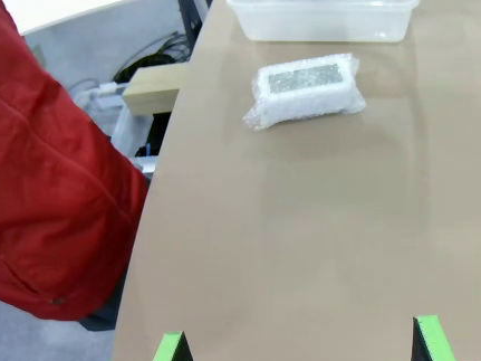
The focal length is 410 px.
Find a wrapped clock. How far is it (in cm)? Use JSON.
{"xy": [307, 91], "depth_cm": 56.8}
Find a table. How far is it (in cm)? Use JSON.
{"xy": [361, 260], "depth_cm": 51.2}
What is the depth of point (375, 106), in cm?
61.2
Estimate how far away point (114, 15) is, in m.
2.366
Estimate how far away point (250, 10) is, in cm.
61.1
